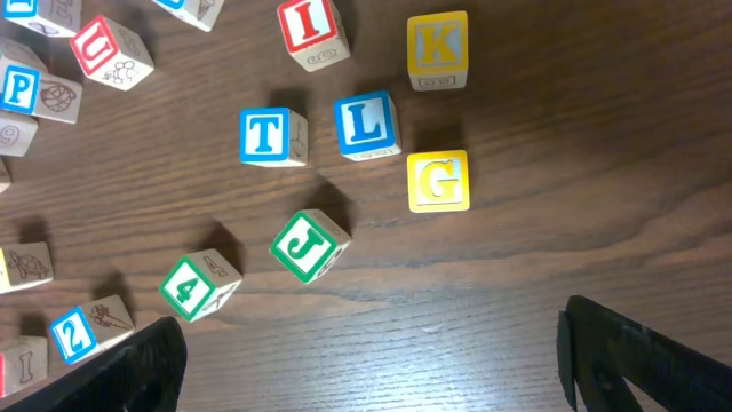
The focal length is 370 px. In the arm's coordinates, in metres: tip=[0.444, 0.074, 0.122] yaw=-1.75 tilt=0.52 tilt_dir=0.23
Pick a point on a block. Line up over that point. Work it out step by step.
Block: pixel (436, 30)
Where the gripper would land: (411, 274)
Offset right in the picture ≈ 0.016 m
Offset up in the picture ≈ 0.128 m
Picture right, in the arm's axes = (cos(yaw), sin(yaw)) = (cos(-1.75), sin(-1.75)) = (-0.178, -0.984)
Picture up, in the arm's axes = (-sin(yaw), cos(yaw)) = (0.984, -0.178)
Move = offset right × picture right + offset up × picture up = 0.016 × (-0.178, -0.984) + 0.128 × (0.984, -0.178) = (0.123, -0.039) m
New position = tip + move = (0.444, 0.074) + (0.123, -0.039) = (0.567, 0.035) m
Length of the move = √(0.123² + (-0.039)²) = 0.129 m
Lined up before moving (within 0.02 m)? 0.129 ≥ 0.02, so no
